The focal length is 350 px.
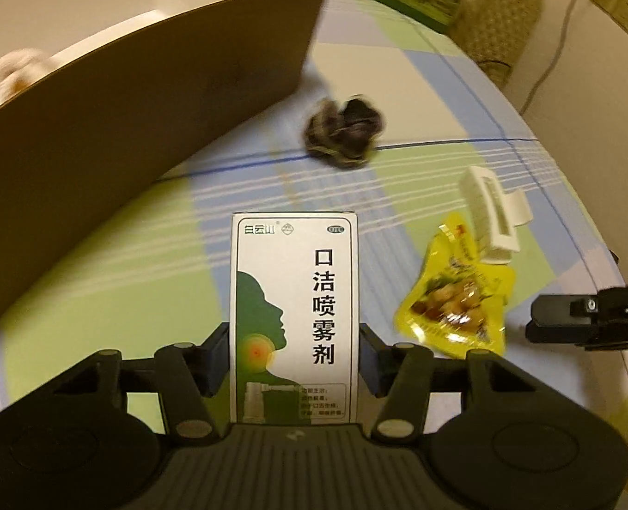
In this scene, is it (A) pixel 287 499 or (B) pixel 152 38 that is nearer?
(A) pixel 287 499

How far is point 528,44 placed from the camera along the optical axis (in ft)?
2.317

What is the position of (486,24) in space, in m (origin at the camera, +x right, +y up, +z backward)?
(0.437, 0.563, -0.635)

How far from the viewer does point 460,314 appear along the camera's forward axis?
8.42 inches

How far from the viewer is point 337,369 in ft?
0.431

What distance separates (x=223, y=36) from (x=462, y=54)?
46.2cm

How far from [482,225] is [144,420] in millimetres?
276

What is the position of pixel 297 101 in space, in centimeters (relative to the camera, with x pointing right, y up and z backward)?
(-1.4, 14.0, -29.4)

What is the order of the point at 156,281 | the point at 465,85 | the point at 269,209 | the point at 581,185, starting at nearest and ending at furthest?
the point at 156,281 → the point at 269,209 → the point at 465,85 → the point at 581,185

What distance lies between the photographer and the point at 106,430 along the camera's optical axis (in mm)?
52

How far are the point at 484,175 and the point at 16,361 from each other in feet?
1.247

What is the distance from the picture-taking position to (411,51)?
1.337ft

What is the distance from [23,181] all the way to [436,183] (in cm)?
30.3

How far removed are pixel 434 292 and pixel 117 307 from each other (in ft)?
0.664

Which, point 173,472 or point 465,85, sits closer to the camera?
point 173,472

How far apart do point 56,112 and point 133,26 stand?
29.6 centimetres

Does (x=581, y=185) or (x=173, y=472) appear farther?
(x=581, y=185)

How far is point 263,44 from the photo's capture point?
0.664 feet

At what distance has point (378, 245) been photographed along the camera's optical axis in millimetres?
244

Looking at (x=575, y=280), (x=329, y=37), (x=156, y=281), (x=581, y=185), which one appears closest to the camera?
(x=156, y=281)

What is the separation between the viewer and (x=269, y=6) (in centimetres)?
17.5

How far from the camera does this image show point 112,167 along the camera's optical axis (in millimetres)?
171

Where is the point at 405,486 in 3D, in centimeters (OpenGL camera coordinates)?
(1.5, -3.8, -4.6)
